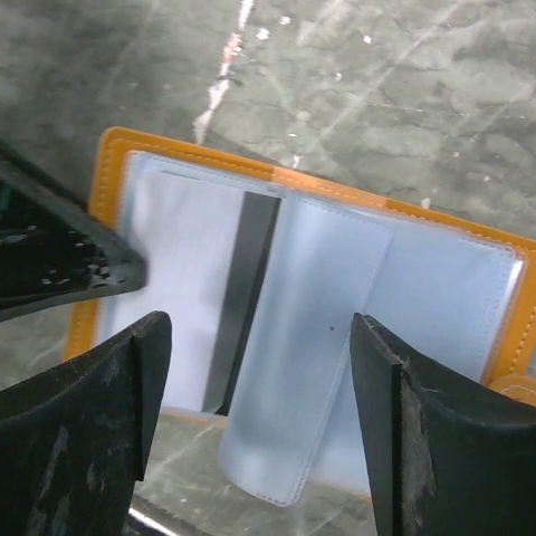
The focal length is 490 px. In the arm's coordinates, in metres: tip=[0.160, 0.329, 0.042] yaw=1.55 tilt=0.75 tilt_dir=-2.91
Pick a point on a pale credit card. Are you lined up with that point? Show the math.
Pale credit card: pixel (188, 280)
Going straight down, the gripper lands at: (276, 310)
Error right in the picture ≈ -0.031 m
Error up in the picture ≈ 0.009 m
Picture right, in the arm's axes = (cos(yaw), sin(yaw)) = (cos(1.55), sin(1.55)) = (0.021, 1.000)
Picture up, in the arm's axes = (-sin(yaw), cos(yaw)) = (-1.000, 0.021)
Move = error right · picture right + error up · picture up = -0.031 · (0.021, 1.000) + 0.009 · (-1.000, 0.021) = (-0.010, -0.031) m
New position = tip + move = (0.160, 0.329) + (-0.010, -0.031) = (0.150, 0.298) m
Distance to move = √((-0.010)² + (-0.031)²) = 0.033 m
Lined up (within 0.02 m)? 0.033 ≥ 0.02, so no
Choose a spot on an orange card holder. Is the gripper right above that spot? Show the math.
Orange card holder: pixel (533, 280)
Going straight down, the gripper lands at: (276, 310)
Error right in the picture ≈ 0.085 m
Error up in the picture ≈ 0.012 m
Picture right, in the arm's axes = (cos(yaw), sin(yaw)) = (cos(1.55), sin(1.55)) = (0.021, 1.000)
Picture up, in the arm's axes = (-sin(yaw), cos(yaw)) = (-1.000, 0.021)
Move = error right · picture right + error up · picture up = 0.085 · (0.021, 1.000) + 0.012 · (-1.000, 0.021) = (-0.010, 0.085) m
New position = tip + move = (0.160, 0.329) + (-0.010, 0.085) = (0.150, 0.414) m
Distance to move = √((-0.010)² + 0.085²) = 0.086 m
Lined up (within 0.02 m)? 0.086 ≥ 0.02, so no
